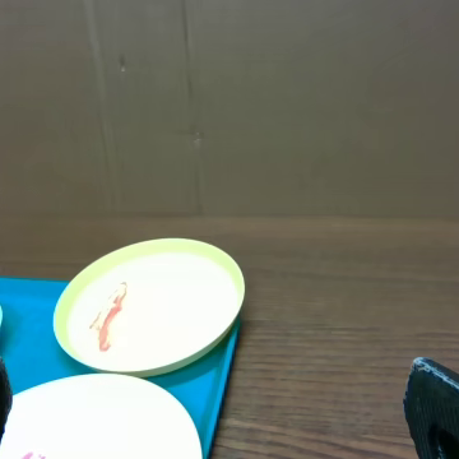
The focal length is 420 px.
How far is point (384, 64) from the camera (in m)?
0.517
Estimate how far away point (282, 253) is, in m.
0.523
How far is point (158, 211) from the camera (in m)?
0.678
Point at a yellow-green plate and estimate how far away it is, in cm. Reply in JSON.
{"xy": [152, 304], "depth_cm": 42.2}
